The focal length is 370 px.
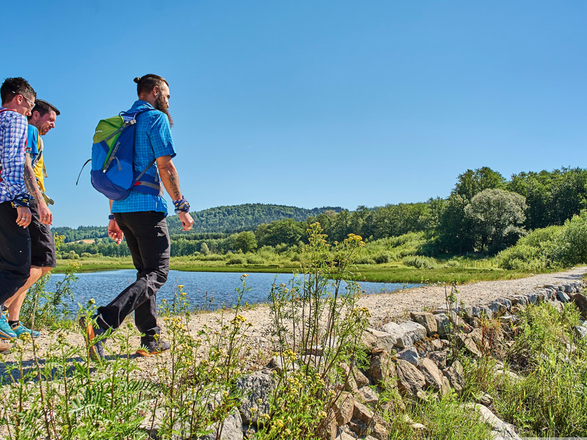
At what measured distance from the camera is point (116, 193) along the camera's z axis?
3.25 m

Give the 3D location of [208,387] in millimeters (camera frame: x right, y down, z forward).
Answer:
(-476, 925, 2036)

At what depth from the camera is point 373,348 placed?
4.10 m

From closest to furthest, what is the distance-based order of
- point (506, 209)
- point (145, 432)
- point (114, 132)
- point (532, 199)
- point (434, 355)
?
point (145, 432), point (114, 132), point (434, 355), point (506, 209), point (532, 199)

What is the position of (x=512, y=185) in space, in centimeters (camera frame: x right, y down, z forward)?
(3375, -533, 5871)

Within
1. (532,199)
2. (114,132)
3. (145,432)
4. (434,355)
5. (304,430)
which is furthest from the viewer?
(532,199)

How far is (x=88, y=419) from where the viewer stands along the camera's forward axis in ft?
4.42

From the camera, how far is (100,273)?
27002 millimetres

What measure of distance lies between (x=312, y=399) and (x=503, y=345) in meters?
5.44

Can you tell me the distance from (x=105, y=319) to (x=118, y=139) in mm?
1613

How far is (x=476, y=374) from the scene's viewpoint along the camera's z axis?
5181mm

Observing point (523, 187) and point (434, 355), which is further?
point (523, 187)

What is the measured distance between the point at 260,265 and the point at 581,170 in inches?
2345

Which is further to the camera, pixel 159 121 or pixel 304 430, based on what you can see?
pixel 159 121

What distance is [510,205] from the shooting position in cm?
4296

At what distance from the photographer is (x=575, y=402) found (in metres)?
4.90

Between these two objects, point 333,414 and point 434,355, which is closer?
point 333,414

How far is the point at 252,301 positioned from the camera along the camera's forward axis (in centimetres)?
1094

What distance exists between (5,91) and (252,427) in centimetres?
366

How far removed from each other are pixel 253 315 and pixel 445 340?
2869 mm

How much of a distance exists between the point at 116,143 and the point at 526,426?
18.0 feet

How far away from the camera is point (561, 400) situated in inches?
193

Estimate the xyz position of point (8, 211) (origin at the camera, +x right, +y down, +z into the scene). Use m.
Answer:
(-2.43, -0.07, 3.03)
